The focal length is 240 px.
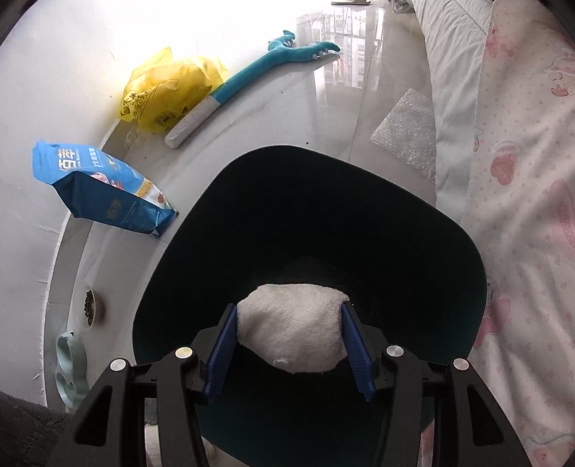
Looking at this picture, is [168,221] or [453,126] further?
[168,221]

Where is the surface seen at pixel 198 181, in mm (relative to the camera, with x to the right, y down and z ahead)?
(-213, -126, 529)

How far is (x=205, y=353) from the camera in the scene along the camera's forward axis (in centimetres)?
7.6

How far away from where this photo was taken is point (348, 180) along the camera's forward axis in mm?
156

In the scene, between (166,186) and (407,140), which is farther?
(166,186)

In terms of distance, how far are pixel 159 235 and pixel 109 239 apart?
0.693 ft

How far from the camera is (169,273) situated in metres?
0.161

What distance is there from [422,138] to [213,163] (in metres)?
0.515

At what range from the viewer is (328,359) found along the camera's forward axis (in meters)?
0.098

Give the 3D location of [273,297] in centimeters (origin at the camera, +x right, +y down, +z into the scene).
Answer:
(-0.7, 3.2, 11.5)

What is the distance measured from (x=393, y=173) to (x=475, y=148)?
328 millimetres

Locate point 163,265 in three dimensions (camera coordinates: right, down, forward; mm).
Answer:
(-93, 23, 158)

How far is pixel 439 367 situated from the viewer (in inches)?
2.59

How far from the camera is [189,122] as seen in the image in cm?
55.9

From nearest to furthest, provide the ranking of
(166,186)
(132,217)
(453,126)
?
(453,126) < (132,217) < (166,186)

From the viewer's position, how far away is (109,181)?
0.327m

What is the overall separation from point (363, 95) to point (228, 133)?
0.381m

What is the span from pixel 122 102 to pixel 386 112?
2.444ft

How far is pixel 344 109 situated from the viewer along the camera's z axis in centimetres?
53.5

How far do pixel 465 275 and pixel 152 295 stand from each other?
227 mm

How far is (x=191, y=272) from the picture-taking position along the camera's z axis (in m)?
0.171

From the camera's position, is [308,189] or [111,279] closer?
[308,189]

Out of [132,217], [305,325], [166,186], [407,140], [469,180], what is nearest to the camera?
[305,325]
